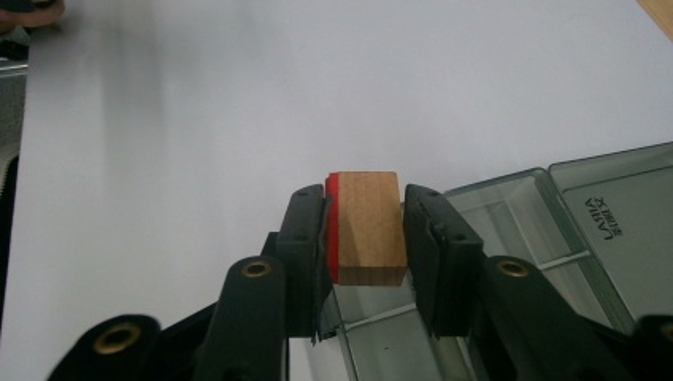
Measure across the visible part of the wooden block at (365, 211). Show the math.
Physical size ≈ 3.1 cm
Edges: (364, 171), (367, 284)
Size in pixels = √((367 - 364)² + (284 - 171)²) = 113 px
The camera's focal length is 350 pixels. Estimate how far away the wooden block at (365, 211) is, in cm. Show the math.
Distance from the camera = focal length · physical size / size in pixels = 350 · 3.1 / 113 = 9.6 cm
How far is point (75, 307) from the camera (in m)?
0.189
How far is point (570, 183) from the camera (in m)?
0.207
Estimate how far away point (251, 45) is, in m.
0.267
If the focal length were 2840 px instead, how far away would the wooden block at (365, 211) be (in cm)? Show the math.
Distance from the camera = focal length · physical size / size in pixels = 2840 · 3.1 / 113 = 77.9 cm
